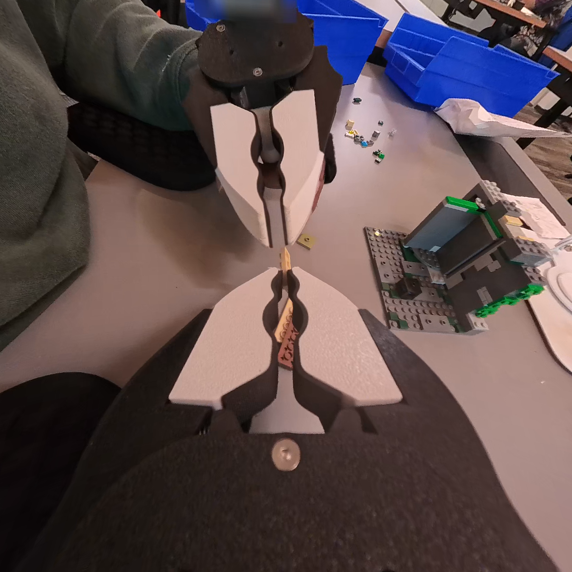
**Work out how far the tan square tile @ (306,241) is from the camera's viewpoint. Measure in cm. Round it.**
25

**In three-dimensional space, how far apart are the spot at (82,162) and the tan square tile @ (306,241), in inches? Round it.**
9

